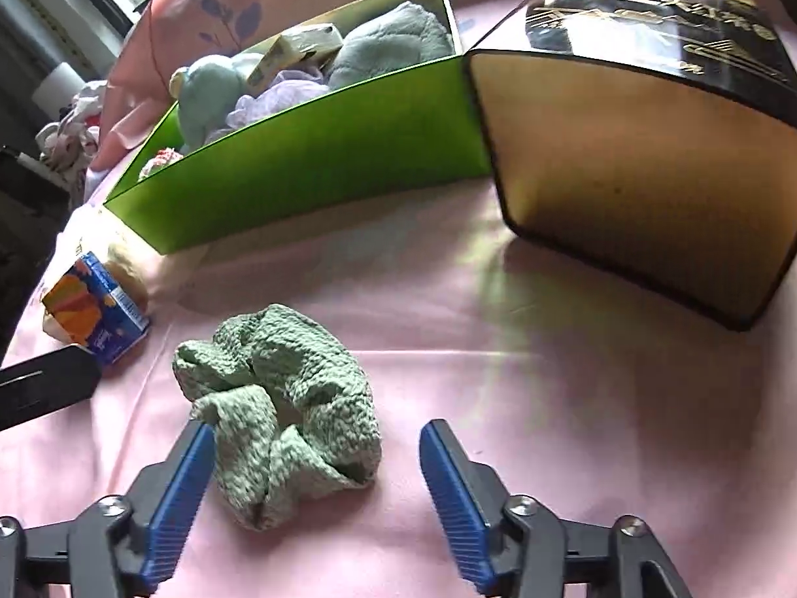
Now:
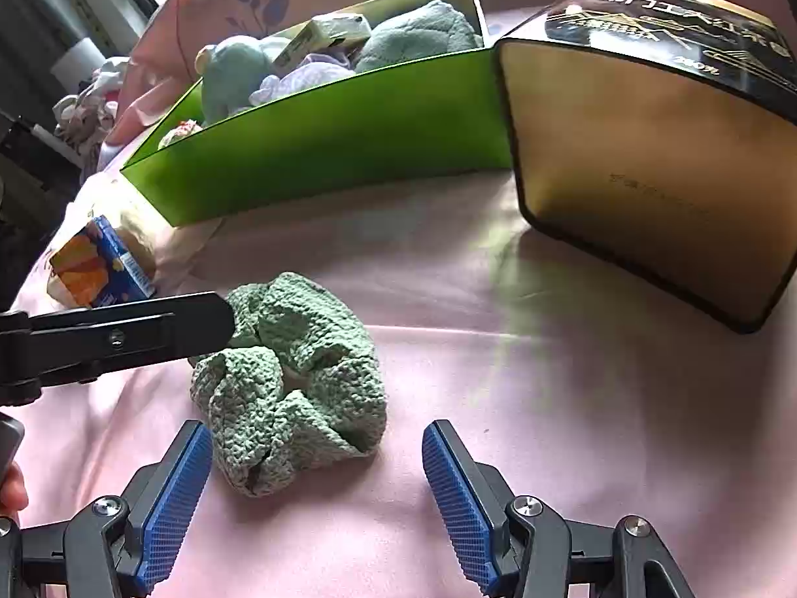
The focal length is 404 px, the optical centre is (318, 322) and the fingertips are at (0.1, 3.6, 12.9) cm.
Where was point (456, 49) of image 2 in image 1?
[429, 54]
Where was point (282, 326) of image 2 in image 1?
[276, 361]
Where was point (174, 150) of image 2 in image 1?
[154, 180]
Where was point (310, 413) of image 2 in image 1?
[306, 452]
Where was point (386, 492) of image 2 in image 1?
[386, 519]
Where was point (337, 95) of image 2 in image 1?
[312, 114]
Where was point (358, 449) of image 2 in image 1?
[356, 481]
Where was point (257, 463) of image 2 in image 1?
[258, 502]
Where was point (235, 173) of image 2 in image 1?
[218, 199]
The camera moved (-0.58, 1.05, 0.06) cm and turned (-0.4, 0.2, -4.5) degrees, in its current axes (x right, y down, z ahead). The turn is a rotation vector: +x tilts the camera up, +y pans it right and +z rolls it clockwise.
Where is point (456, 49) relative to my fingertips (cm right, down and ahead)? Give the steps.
Same point in image 1: (429, 54)
Lens distortion: too large to triangulate
Estimated depth ≈ 21.2 cm
Right of the camera ≈ 9.1 cm
Down from the camera ≈ -18.1 cm
Offset = (right, down, depth) - fingertips = (9.1, -18.1, 21.2) - (0.1, 3.6, 12.9) = (9.0, -21.7, 8.3) cm
Is that point where the fingertips would close? no
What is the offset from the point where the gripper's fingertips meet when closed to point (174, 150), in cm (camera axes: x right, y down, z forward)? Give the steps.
Same point in image 1: (154, 180)
Lens distortion: too large to triangulate
Estimated depth ≈ 23.8 cm
Right of the camera ≈ -9.6 cm
Down from the camera ≈ -11.4 cm
Offset = (right, down, depth) - fingertips = (-9.6, -11.4, 23.8) - (0.1, 3.6, 12.9) = (-9.7, -15.0, 10.9) cm
Is that point where the fingertips would close? no
